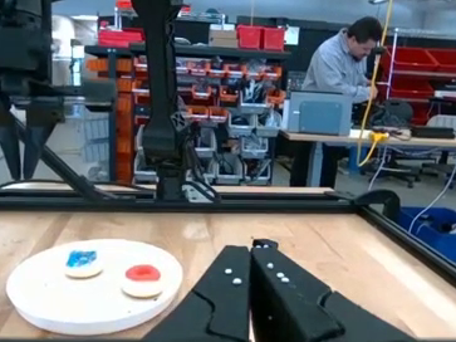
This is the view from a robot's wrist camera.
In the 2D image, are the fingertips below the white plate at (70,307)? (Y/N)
N
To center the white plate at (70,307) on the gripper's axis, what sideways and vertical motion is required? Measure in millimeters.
left 154, down 211
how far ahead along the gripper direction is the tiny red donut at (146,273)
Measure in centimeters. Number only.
30.8
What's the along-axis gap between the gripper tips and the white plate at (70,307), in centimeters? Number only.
25.5
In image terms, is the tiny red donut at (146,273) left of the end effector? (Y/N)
Y
